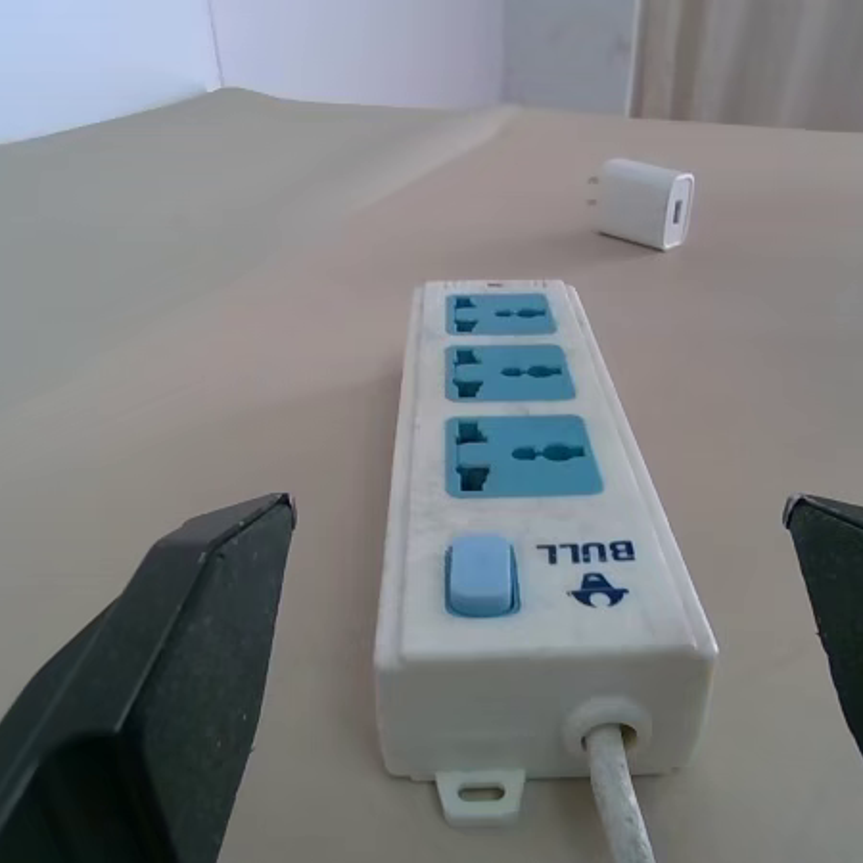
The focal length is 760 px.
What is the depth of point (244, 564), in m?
0.08
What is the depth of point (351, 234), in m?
0.43
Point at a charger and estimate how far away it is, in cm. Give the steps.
Pixel: (645, 204)
Endpoints: (595, 193), (688, 215)
Apparent size = √((688 − 595)² + (215 − 193)²) = 96 px
True size ≈ 5.0 cm
Distance from the camera = focal length × true size / apparent size = 760 × 5.0 / 96 = 39.6 cm
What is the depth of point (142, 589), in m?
0.07
